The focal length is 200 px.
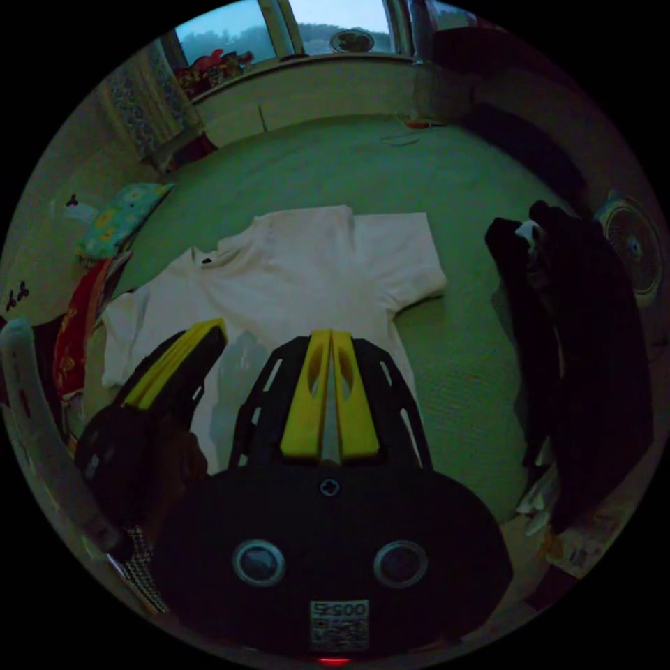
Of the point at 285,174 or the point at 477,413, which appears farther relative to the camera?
the point at 285,174

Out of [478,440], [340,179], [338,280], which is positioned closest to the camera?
[478,440]

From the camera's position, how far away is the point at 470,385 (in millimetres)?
263

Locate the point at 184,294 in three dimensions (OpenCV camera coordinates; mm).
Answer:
(-391, -122, 406)

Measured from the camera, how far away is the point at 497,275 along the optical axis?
301 millimetres

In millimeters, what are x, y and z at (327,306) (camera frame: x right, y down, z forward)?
(-16, -63, 333)

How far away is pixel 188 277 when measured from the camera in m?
0.417

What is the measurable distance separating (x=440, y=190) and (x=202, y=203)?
0.903m

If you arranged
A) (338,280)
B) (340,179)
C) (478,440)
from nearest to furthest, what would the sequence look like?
(478,440) → (338,280) → (340,179)

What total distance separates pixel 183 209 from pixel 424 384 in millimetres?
1183

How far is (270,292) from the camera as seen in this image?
364 mm

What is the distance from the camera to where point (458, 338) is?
0.936 feet

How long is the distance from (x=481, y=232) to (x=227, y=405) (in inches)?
25.58

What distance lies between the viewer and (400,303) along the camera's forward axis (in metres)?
0.291

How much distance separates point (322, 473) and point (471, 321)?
343 mm

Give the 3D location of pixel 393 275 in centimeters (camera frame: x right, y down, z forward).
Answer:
(10.0, -11.9, 32.8)

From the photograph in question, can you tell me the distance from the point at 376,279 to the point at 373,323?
8.4 centimetres

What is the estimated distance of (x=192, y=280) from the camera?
41.0 centimetres

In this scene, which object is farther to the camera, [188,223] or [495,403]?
[188,223]

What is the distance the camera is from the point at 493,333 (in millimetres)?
276

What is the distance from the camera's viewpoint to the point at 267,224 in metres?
0.411

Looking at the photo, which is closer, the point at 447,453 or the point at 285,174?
the point at 447,453

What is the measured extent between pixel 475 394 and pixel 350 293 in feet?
0.881
